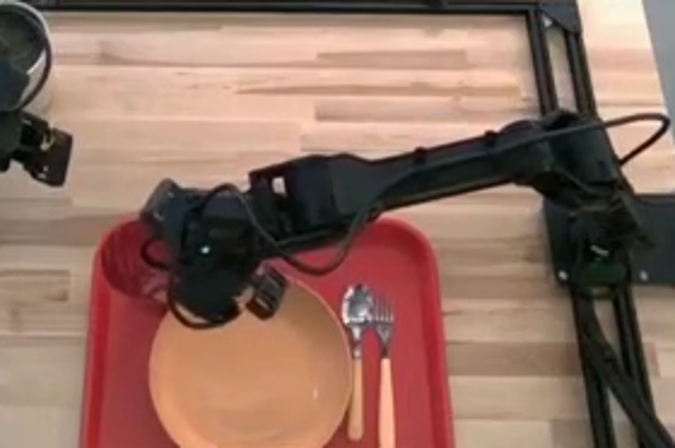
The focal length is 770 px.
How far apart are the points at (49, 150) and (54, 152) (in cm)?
0.6
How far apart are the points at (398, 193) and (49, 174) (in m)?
0.344
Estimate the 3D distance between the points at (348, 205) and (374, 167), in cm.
4.4
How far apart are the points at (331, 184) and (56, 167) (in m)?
0.280
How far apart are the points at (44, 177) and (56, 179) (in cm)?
1.2
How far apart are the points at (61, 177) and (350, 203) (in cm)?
29.9
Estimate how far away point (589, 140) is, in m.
0.700
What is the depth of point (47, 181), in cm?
77.0
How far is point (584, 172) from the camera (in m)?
0.691
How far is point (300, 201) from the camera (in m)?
0.676
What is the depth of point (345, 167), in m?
0.678
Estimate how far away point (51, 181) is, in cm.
77.1
